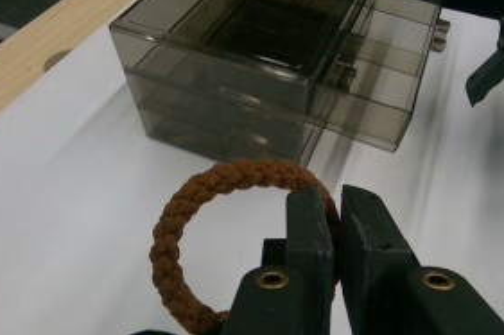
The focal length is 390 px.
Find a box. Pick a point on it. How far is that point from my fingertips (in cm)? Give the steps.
Where the fingertips would meet: at (329, 219), depth ≈ 11.4 cm
Box: at (268, 61), depth ≈ 22.8 cm
Ahead = object depth − fingertip depth = 22.8 − 11.4 = 11.4 cm
Right of the fingertips ≈ -2.6 cm
Down from the fingertips ≈ -8.5 cm
Straight-line distance = √(ahead² + right² + down²) = √(11.4² + (-2.6)² + (-8.5)²) = 14.5 cm
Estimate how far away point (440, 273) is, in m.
0.071
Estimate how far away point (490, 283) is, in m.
0.276
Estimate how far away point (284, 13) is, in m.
0.394
